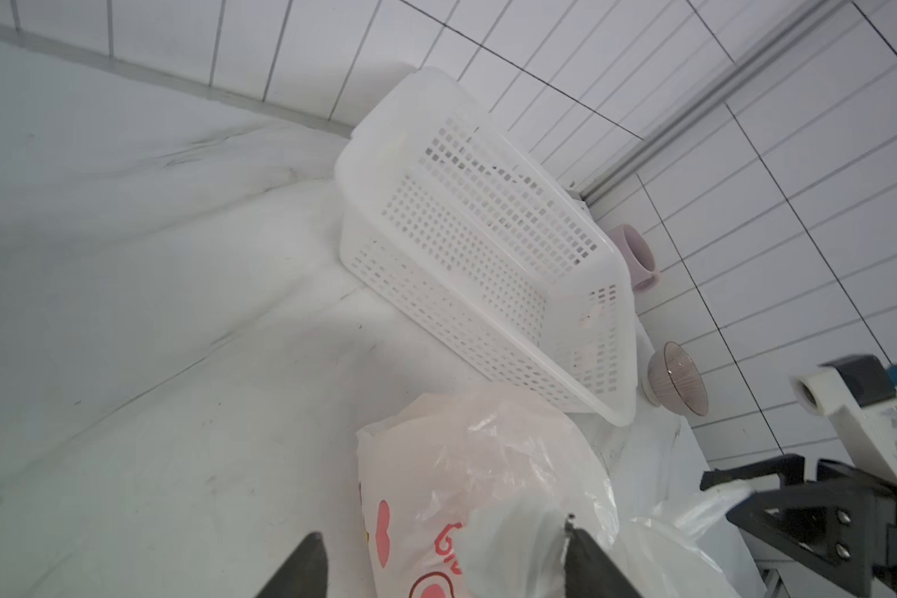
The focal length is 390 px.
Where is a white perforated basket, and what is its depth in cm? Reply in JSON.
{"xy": [468, 235], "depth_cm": 52.6}
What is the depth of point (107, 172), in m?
0.284
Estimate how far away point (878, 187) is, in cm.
53.6
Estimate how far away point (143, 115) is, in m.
0.316
